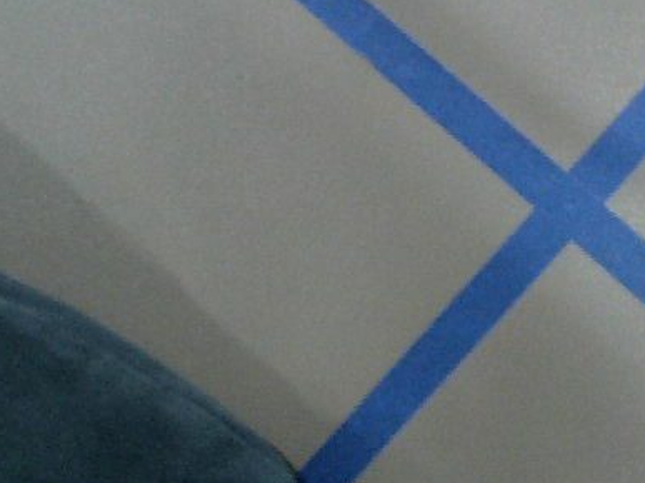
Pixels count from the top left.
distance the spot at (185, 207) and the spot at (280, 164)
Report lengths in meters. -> 0.023 meters
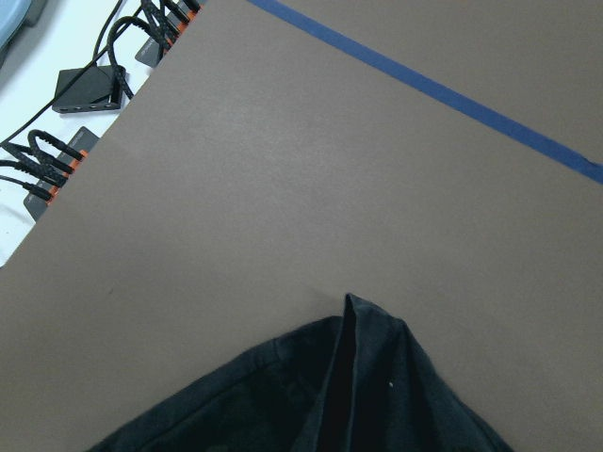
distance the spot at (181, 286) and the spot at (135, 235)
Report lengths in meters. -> 0.047 meters
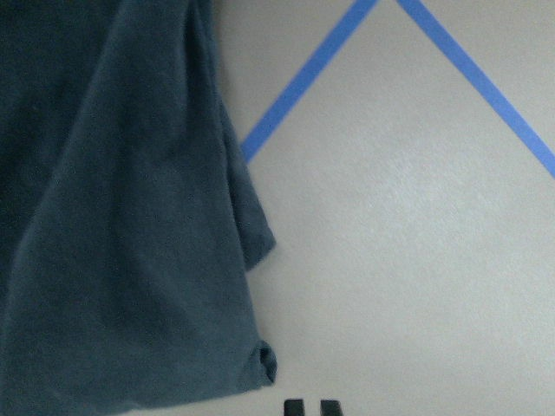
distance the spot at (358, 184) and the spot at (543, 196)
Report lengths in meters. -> 0.136 meters
